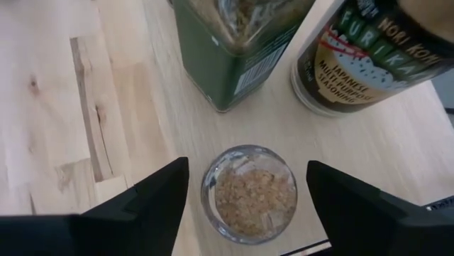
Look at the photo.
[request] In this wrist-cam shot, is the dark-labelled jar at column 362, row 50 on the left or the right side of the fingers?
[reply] Right.
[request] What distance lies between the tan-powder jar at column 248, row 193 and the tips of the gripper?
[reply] Approximately 26 mm.
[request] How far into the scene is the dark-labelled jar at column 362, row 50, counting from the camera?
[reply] Approximately 94 mm.
